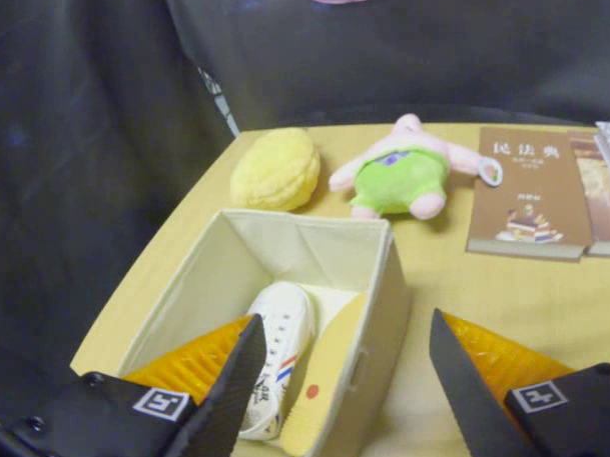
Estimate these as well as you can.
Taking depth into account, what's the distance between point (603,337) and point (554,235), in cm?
approx. 17.1 cm

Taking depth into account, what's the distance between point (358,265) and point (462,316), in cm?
approx. 15.3 cm

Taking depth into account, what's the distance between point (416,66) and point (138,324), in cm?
approx. 84.8 cm

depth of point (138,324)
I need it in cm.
approx. 51.2 cm

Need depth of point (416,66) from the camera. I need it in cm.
approx. 64.3 cm

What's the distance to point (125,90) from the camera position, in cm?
approx. 66.5 cm

